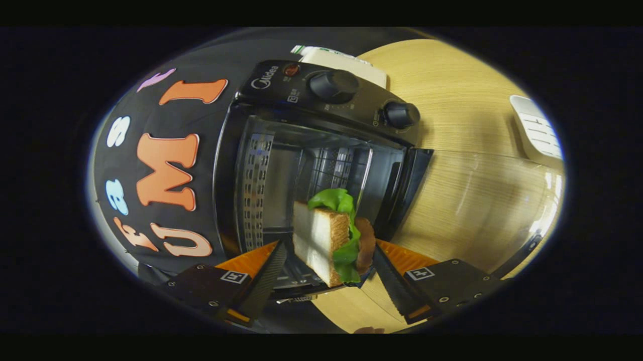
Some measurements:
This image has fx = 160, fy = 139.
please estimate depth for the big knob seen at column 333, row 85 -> 9.5 centimeters.
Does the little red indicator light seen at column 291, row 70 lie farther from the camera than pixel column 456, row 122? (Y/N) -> N.
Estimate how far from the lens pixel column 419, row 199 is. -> 17.5 centimeters.
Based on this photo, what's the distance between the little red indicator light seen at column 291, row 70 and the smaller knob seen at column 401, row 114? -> 10.5 centimeters.
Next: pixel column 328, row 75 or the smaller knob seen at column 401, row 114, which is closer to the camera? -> Pixel column 328, row 75.
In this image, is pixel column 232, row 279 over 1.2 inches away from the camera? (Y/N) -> Y.
